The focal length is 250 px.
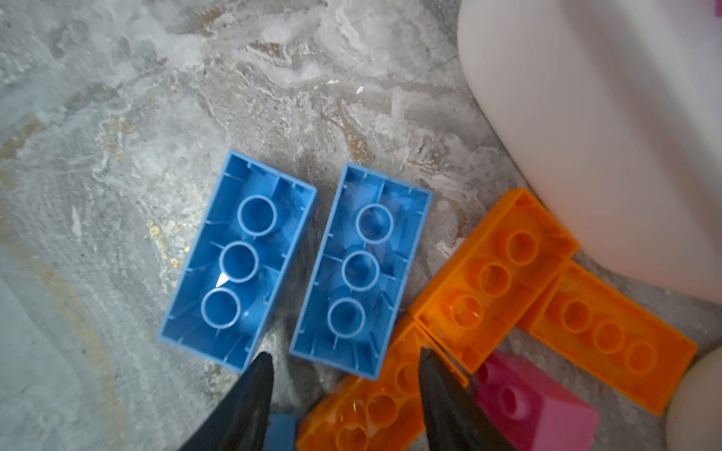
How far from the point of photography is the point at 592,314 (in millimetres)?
103

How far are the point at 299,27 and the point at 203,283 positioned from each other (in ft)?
0.344

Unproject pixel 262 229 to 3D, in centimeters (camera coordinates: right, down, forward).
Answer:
(-3.0, 0.3, 9.3)

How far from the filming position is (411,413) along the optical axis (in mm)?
101

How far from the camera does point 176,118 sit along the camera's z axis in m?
0.106

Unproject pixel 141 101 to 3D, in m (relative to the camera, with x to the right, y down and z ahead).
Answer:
(-0.084, -0.047, 0.105)

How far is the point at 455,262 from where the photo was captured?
102 mm

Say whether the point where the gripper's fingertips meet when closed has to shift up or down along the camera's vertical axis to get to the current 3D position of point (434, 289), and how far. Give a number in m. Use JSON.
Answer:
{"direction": "up", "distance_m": 0.024}

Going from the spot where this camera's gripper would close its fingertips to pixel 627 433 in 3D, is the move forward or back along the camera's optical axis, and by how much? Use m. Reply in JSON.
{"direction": "forward", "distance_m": 0.022}

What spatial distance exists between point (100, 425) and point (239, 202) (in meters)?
0.110

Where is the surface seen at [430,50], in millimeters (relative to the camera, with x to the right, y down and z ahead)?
(37, -69, 108)

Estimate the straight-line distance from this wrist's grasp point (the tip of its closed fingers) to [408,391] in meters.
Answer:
0.030

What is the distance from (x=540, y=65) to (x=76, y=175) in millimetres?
171

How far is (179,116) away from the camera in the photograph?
10.6cm

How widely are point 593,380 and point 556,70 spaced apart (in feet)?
0.433

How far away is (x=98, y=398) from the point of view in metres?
0.107

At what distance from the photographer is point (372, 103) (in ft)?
0.354

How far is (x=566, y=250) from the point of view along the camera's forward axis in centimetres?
10.1

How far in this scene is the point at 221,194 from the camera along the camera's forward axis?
0.088 m

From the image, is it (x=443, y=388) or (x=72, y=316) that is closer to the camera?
(x=443, y=388)

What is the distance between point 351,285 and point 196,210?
0.072m

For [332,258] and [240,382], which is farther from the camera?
[332,258]

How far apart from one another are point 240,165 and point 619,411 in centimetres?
19.5

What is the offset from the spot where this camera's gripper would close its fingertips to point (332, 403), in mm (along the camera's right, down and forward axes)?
(-3, 17, 5)
